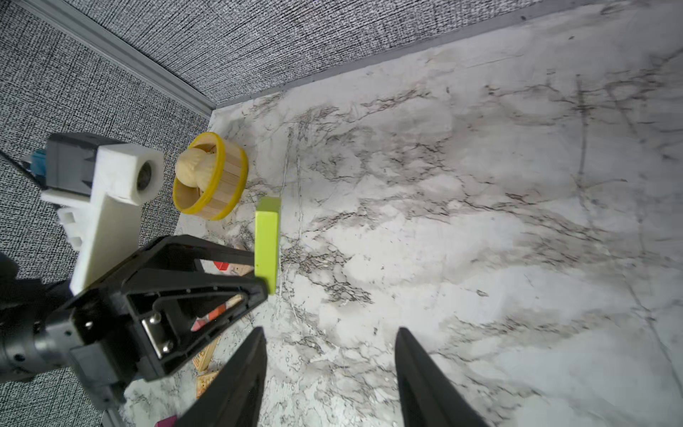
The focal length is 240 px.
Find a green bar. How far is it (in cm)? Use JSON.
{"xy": [266, 245], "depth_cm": 16.3}
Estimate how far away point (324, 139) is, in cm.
39.0
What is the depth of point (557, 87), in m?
0.231
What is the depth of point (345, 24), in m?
0.371
